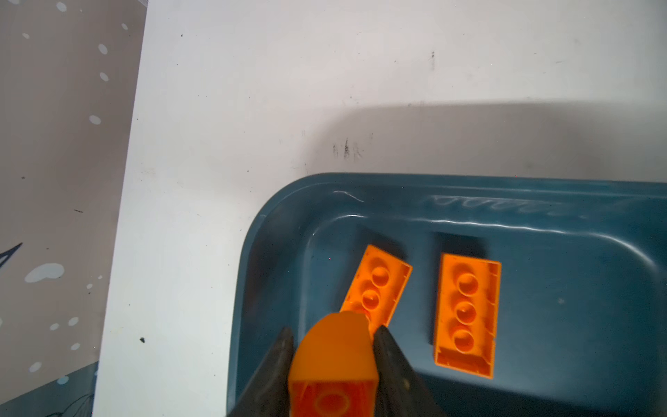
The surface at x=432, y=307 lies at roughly 0.159 meters from the camera.
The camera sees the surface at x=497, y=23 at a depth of 0.166 meters.
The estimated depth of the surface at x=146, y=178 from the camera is 0.235 meters.
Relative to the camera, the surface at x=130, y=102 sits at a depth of 0.306 meters.
